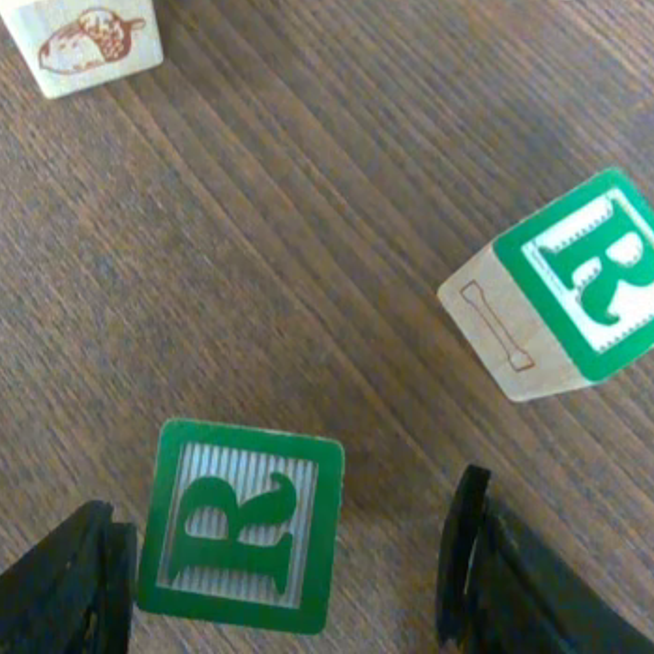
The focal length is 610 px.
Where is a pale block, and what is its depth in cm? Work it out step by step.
Location: (81, 25)
Edges: (14, 38), (160, 38)
Apparent size = 160 - 14 = 146 px
Real size ≈ 3.2 cm
Distance = focal length * real size / apparent size = 610 * 3.2 / 146 = 13.4 cm
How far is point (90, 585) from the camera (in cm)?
8.0
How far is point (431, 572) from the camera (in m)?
0.125
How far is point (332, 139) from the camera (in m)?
0.147
